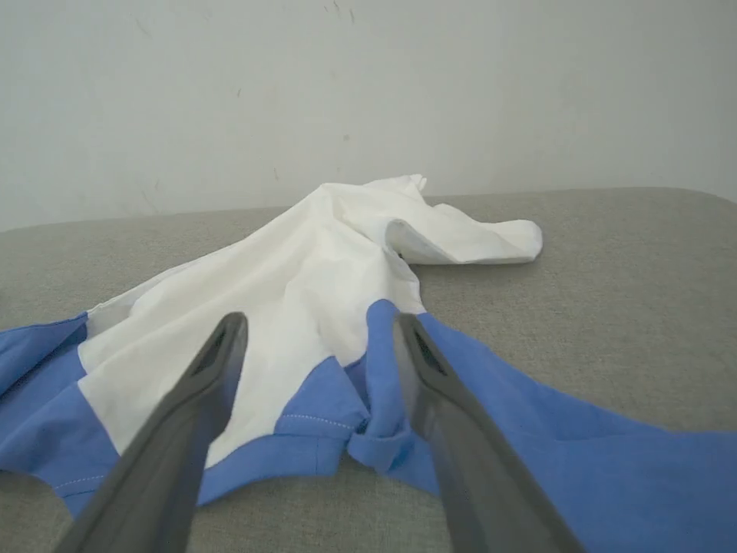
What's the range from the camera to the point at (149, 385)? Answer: 224 mm
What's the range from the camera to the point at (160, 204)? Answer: 668 mm
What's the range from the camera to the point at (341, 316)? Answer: 250 mm
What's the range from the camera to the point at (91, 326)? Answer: 276 mm
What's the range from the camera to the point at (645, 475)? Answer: 164 mm
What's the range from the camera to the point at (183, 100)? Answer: 550 mm
